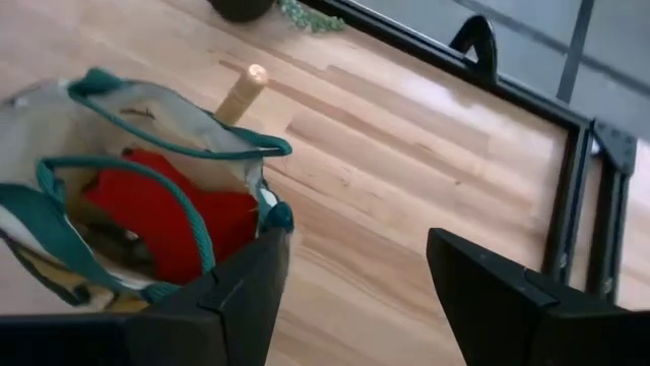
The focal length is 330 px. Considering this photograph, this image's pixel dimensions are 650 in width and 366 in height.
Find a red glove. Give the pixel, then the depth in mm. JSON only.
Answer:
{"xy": [164, 218], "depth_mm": 261}

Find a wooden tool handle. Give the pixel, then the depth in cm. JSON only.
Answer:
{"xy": [242, 93], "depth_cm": 21.6}

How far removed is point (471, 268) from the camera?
0.259ft

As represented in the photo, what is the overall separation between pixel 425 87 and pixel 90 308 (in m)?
0.407

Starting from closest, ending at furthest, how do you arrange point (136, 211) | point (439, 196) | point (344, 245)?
1. point (136, 211)
2. point (344, 245)
3. point (439, 196)

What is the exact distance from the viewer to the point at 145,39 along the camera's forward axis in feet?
1.280

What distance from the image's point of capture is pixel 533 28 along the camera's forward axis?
164.4cm

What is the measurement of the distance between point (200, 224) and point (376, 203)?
0.724 ft

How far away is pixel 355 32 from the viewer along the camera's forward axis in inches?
17.34

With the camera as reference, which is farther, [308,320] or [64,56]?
[64,56]

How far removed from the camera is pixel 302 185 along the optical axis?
0.362 metres

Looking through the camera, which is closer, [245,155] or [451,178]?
[245,155]

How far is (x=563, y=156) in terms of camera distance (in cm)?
42.2

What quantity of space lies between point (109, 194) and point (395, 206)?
27.1cm

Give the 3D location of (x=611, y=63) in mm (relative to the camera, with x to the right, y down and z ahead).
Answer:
(1408, -603, 1646)

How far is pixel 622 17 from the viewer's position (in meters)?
1.773

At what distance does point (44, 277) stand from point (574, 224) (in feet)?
1.587

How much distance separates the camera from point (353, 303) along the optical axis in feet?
1.076

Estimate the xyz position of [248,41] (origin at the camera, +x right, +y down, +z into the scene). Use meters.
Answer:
(-0.105, -0.178, 0.412)
